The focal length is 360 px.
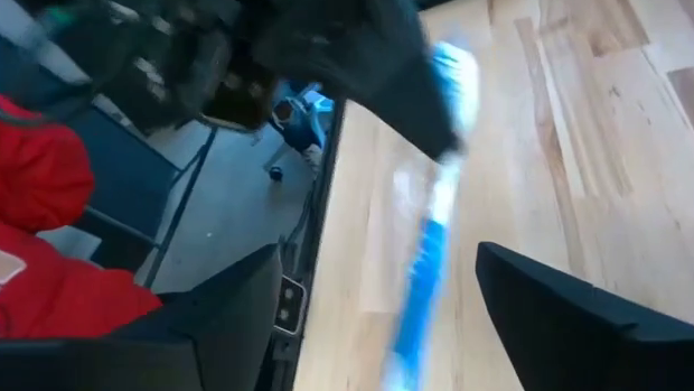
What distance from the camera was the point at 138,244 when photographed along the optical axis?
1837mm

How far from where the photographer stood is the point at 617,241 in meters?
0.249

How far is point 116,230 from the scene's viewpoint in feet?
5.734

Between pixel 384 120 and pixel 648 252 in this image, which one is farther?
pixel 648 252

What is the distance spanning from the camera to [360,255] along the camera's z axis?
0.338 meters

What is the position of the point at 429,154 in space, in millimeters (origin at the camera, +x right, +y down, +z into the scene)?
(30, -15, 132)

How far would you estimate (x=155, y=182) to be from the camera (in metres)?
2.037

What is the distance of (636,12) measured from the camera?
0.343 m

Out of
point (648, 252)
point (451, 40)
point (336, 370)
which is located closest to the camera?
point (648, 252)

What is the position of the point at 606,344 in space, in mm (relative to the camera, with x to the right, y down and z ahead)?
(44, 25, 60)

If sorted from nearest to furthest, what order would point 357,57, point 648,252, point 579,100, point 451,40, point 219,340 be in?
1. point 219,340
2. point 357,57
3. point 648,252
4. point 579,100
5. point 451,40

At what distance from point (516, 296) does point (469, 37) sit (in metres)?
0.420

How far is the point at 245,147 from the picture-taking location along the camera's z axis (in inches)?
78.96

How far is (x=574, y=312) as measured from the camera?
6.7 cm

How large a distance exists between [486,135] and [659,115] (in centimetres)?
13.2

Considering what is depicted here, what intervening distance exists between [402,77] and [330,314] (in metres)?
0.242

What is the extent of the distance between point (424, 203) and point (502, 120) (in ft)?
0.366

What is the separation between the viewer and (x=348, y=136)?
0.434m

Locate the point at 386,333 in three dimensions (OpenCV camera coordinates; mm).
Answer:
(32, 110, 288)

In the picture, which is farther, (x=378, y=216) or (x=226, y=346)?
(x=378, y=216)

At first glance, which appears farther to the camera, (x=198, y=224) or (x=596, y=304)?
(x=198, y=224)

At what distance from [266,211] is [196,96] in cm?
153.3

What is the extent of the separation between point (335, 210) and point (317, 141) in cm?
96.6
